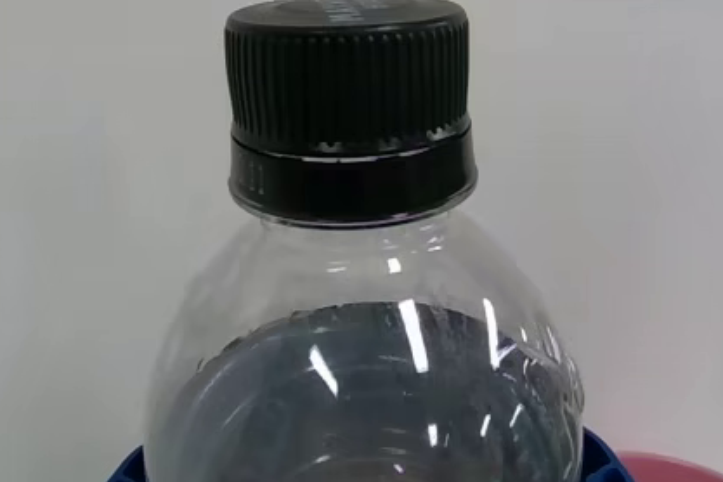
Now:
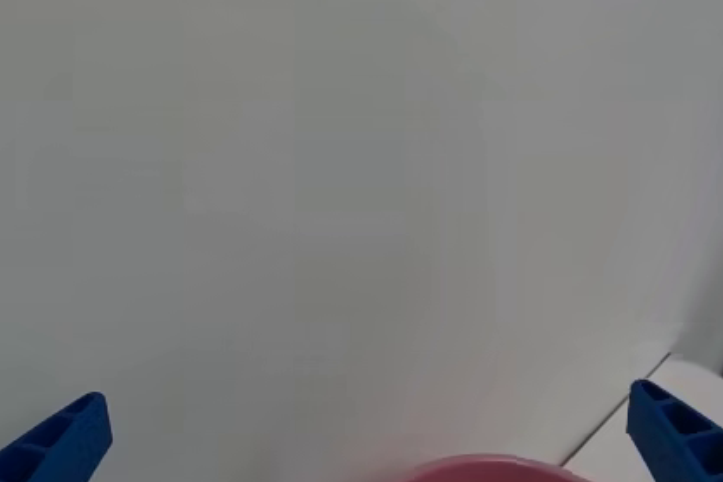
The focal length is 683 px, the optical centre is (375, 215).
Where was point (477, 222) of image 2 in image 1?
[664, 273]
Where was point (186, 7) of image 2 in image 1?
[528, 113]
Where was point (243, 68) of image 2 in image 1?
[546, 145]
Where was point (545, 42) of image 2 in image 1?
[713, 155]
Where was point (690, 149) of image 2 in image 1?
out of view
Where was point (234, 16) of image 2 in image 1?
[546, 119]
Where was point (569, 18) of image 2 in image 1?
out of view
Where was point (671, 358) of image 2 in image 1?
out of view
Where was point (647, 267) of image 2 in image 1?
out of view
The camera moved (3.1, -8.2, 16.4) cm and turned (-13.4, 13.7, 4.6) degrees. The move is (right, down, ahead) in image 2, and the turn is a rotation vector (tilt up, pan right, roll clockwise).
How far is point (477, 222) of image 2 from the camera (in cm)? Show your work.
In image 1: (664, 273)
Lens distortion: small
With the camera's turn undone = (664, 273) rotated by (13.4, -13.7, -4.6) degrees = (485, 97)
Disparity in y = 97 - 222 = -125 px
Pixels from centre = 97 - 215 = -118 px
Depth = (focal length × move down - pixels from centre × move ahead) / disparity = (683 × (-8.2) - (-118) × 16.4) / (-125) = (-5600.6 - (-1935.2)) / (-125) = -3665.4 / (-125) = 29.3 cm
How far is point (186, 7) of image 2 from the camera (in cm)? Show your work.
In image 1: (528, 113)
Lens distortion: small
With the camera's turn undone = (528, 113) rotated by (13.4, -13.7, -4.6) degrees = (351, -62)
Disparity in x = 351 - 186 = 165 px
Pixels from centre = 351 - 375 = -24 px
Depth = (focal length × move right - pixels from centre × move ahead) / disparity = (683 × 3.1 - (-24) × 16.4) / 165 = (2117.3 - (-393.6)) / 165 = 2510.9 / 165 = 15.2 cm
